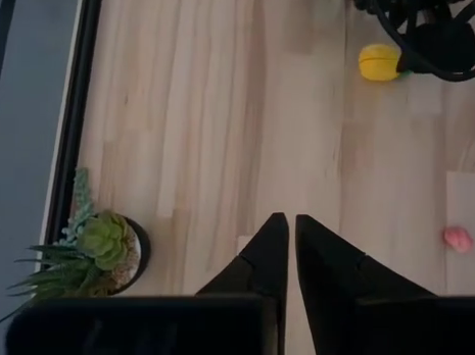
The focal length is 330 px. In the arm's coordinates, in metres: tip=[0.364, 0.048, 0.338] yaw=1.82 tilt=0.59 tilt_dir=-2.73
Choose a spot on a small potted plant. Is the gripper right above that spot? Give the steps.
Small potted plant: at (93, 262)
Spot straight below the gripper: (297, 247)
Error right in the image ≈ -0.240 m
Error up in the image ≈ -0.019 m
Image right, in the arm's axes = (cos(yaw), sin(yaw)) = (cos(1.82), sin(1.82)) = (-0.247, 0.969)
Image up, in the arm's axes = (-sin(yaw), cos(yaw)) = (-0.969, -0.247)
Move = error right * image right + error up * image up = -0.240 * (-0.247, 0.969) + (-0.019) * (-0.969, -0.247) = (0.078, -0.228) m
Target = tip + move = (0.364, 0.048) + (0.078, -0.228) = (0.442, -0.180) m
Distance to move = sqrt(0.078^2 + (-0.228)^2) = 0.241 m
Lined up (within 0.02 m)? 0.241 >= 0.02, so no
